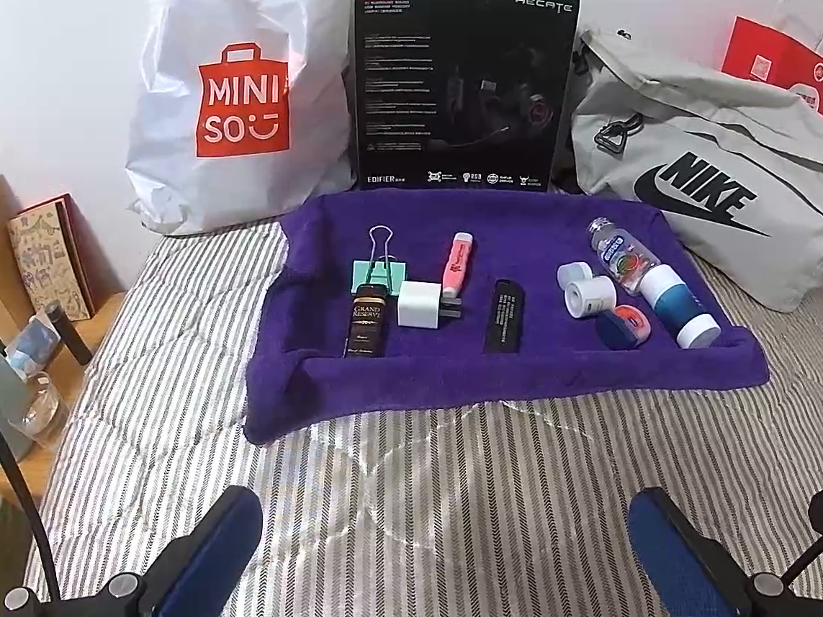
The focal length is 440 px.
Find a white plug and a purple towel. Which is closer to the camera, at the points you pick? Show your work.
White plug: at (420, 304), depth ≈ 30.2 cm
Purple towel: at (523, 367), depth ≈ 26.2 cm
Compare the depths: 26.2 < 30.2
Closer: purple towel
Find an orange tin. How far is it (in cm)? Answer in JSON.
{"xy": [626, 325], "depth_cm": 30.4}
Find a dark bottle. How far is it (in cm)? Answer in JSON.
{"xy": [368, 320], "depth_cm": 30.4}
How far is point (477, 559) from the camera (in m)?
0.219
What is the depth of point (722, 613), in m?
0.060
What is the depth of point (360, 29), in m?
0.314
